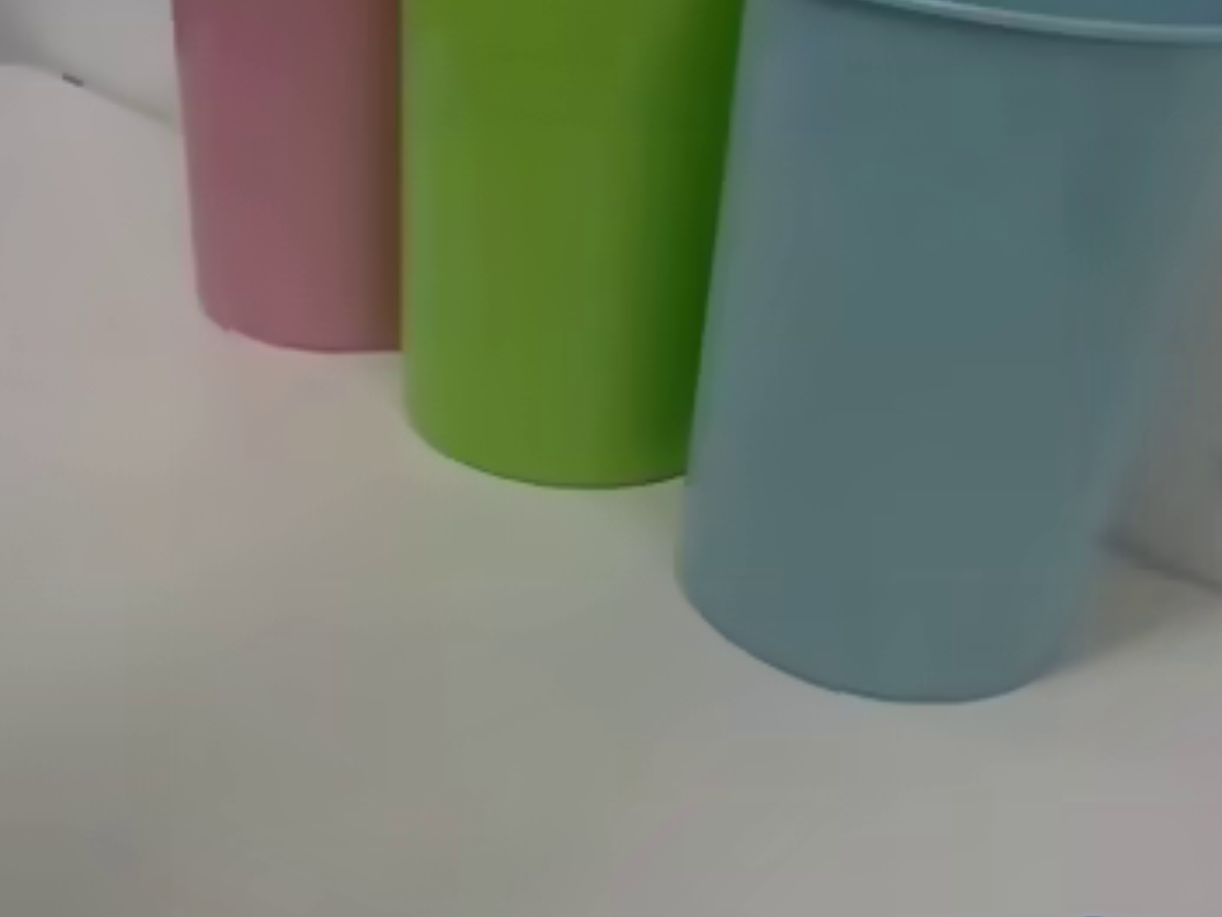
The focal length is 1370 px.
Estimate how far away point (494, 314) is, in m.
0.538
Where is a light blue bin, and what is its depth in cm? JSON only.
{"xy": [946, 237], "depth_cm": 37.8}
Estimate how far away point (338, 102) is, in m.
0.592
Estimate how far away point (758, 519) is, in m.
0.461
